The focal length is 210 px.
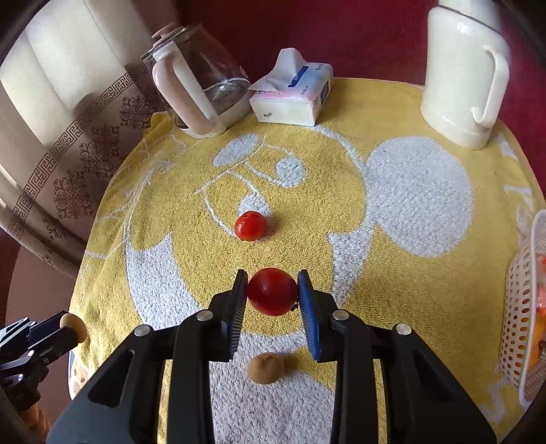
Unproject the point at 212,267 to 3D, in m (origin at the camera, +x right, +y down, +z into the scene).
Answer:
(-0.059, 0.044, 0.203)

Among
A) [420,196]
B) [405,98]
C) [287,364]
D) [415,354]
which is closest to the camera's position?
[415,354]

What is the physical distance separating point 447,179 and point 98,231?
53.7 centimetres

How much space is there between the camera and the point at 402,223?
0.17 meters

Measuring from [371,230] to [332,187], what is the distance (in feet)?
0.19

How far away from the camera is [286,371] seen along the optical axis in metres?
0.14

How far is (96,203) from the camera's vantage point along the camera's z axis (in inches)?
16.89

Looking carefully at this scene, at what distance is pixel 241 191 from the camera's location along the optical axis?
23.3cm

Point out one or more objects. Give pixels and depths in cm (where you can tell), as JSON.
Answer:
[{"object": "red tomato", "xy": [272, 290], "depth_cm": 11.2}, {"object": "white basket", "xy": [522, 324]}, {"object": "smaller brown fruit", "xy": [266, 368], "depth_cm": 12.6}]

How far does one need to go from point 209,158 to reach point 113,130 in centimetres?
55.0

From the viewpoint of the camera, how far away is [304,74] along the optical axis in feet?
0.81

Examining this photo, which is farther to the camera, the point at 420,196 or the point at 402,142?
the point at 402,142

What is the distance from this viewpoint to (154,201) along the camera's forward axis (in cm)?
27.6

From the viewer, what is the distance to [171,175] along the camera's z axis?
0.956 feet

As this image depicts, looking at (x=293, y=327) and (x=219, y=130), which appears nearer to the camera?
(x=293, y=327)

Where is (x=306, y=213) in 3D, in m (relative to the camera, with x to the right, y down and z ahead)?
(0.034, -0.009, 0.199)

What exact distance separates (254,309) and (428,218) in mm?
183

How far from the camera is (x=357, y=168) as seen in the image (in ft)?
0.67
